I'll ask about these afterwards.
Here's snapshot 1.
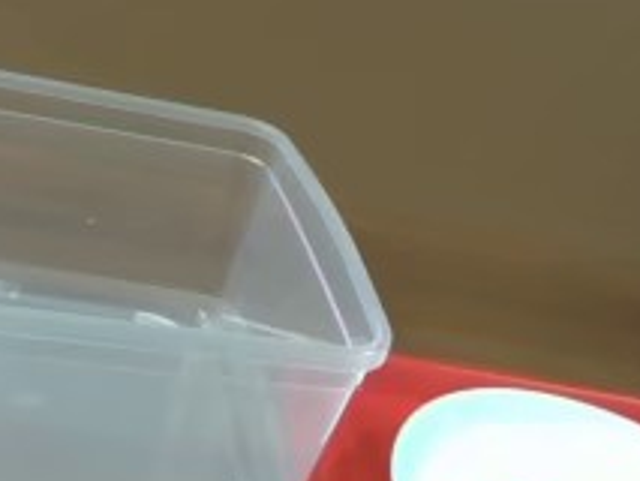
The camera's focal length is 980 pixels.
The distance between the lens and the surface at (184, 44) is 590 millimetres.
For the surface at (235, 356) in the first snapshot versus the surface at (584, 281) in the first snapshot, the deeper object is the surface at (584, 281) in the first snapshot.
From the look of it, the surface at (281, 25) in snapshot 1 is 596 millimetres from the camera.
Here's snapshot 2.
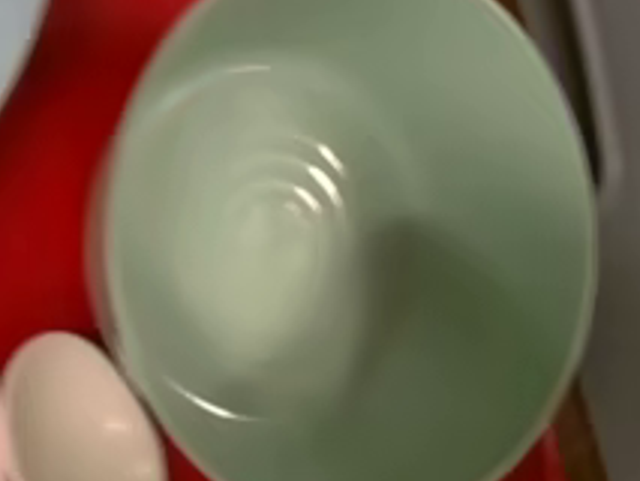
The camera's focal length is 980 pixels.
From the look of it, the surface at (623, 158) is 259 millimetres from the camera.
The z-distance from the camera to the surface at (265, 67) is 231 millimetres.
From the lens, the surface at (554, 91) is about 224 millimetres away.
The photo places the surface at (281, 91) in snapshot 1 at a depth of 615 millimetres.
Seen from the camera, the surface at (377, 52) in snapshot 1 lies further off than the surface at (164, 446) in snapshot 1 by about 318 millimetres.
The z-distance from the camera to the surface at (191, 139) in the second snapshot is 227 millimetres.
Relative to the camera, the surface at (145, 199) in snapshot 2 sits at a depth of 221 millimetres.
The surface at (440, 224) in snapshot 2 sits 247 millimetres from the camera.
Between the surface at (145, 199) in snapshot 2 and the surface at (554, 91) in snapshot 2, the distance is 94 millimetres.
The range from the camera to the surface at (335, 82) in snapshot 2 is 239 millimetres.
